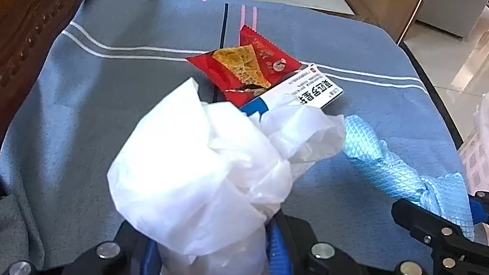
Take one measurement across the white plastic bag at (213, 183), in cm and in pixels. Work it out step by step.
True size ≈ 5.0 cm
Edges: (133, 131), (268, 219)
Size in the image = √((268 - 133)² + (219 - 131)²) = 161 px
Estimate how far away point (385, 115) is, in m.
0.27
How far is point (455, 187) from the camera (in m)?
0.14
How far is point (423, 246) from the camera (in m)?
0.18
